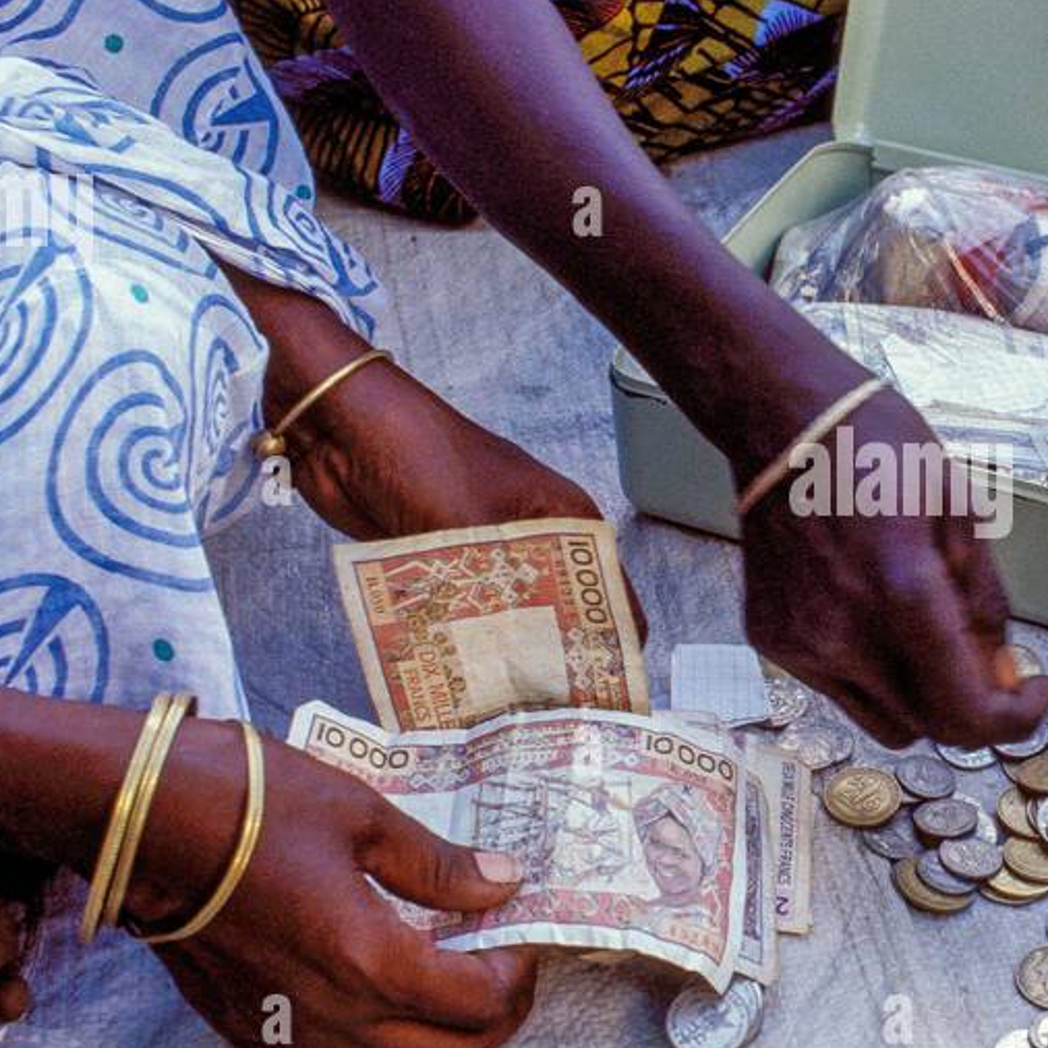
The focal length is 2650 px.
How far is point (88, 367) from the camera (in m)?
0.724
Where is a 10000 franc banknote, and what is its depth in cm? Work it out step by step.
Location: (576, 827)
Edge pixels: (297, 725), (765, 897)
Span in pixels = sqrt((765 - 297)^2 + (897 - 725)^2) = 499 px
True span ≈ 15.0 cm
Distance from the camera = focal length * true span / span in pixels = 2650 * 15.0 / 499 = 79.7 cm
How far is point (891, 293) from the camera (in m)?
0.962
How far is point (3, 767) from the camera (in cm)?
67.7
